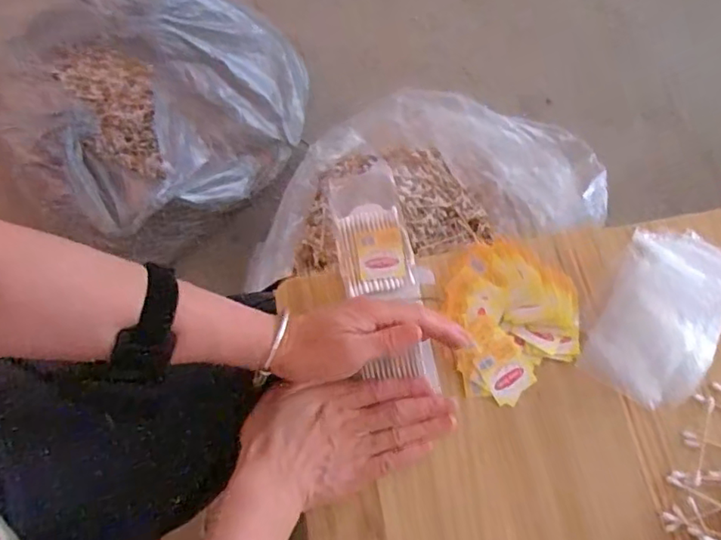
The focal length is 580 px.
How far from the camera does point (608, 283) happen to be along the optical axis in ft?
1.543

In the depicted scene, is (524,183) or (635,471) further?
(524,183)

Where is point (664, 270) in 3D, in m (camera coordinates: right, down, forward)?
(0.248, 0.000, 0.468)

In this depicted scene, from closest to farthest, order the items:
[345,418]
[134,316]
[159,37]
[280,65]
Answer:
1. [134,316]
2. [345,418]
3. [159,37]
4. [280,65]

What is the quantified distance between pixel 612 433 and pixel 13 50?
40.61 inches

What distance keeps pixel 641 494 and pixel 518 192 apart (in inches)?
20.42

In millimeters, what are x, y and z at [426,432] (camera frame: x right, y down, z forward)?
(49, 120, 438)

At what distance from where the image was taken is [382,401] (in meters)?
0.442

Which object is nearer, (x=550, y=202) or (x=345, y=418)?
(x=345, y=418)

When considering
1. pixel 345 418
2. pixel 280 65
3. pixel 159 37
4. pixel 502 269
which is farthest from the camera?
pixel 280 65

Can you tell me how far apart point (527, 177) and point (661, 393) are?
0.474 m

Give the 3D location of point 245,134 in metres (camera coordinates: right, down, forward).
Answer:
(-0.184, -0.218, 0.918)

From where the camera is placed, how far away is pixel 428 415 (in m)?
0.439

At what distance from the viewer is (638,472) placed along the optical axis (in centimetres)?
44.2

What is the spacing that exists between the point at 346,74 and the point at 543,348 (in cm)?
90.0

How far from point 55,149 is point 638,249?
0.795 m

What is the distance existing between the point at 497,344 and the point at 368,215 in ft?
0.489

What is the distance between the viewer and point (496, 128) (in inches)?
33.38

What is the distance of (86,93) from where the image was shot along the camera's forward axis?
93.9 cm

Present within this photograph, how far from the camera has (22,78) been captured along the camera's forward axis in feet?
3.145

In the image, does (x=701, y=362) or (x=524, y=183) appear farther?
(x=524, y=183)

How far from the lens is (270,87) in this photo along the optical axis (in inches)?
36.19

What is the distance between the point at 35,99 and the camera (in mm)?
962
